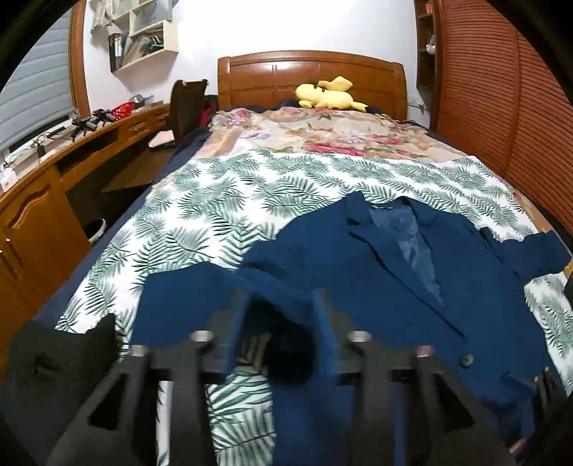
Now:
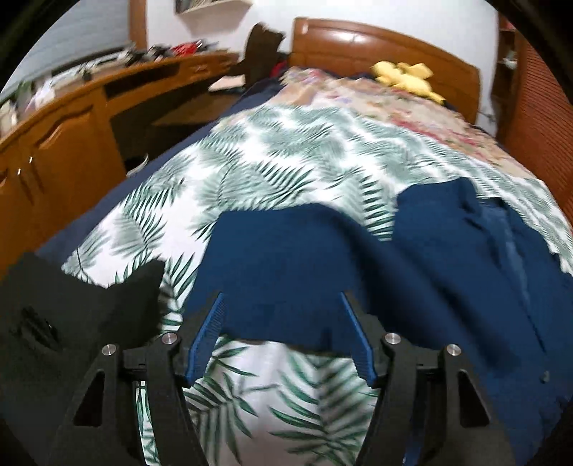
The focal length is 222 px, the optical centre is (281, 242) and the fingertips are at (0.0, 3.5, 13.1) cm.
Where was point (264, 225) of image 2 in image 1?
[174, 282]
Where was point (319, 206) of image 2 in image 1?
[208, 262]
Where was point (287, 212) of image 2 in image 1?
[188, 269]
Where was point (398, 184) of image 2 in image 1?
[286, 219]
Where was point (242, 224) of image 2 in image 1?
[161, 283]
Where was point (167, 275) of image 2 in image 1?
[119, 322]
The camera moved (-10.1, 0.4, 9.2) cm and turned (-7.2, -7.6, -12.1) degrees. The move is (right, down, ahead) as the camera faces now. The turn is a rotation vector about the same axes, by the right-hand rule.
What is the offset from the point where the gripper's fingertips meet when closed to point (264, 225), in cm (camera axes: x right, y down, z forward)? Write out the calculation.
Same point in image 1: (174, 282)
Lens distortion: too large to triangulate
Depth: about 20.1 cm
Right of the camera = (x - centre x) * depth / focal length = (264 - 281) * 20.1 / 222 = -1.5 cm
Down from the camera = (y - centre y) * depth / focal length = (225 - 242) * 20.1 / 222 = -1.5 cm
Offset = (right, down, depth) - fingertips = (-1.5, -1.5, 20.1) - (0.0, 3.5, 13.1) = (-1.5, -5.0, 7.0) cm
Is that point where the fingertips would close? no
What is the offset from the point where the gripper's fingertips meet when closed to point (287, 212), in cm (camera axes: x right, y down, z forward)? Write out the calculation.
Same point in image 1: (188, 269)
Lens distortion: too large to triangulate
Depth: about 20.9 cm
Right of the camera = (x - centre x) * depth / focal length = (287 - 281) * 20.9 / 222 = 0.6 cm
Down from the camera = (y - centre y) * depth / focal length = (212 - 242) * 20.9 / 222 = -2.8 cm
Offset = (right, down, depth) - fingertips = (0.6, -2.8, 20.9) - (0.0, 3.5, 13.1) = (0.6, -6.3, 7.8) cm
Is that point where the fingertips would close? no
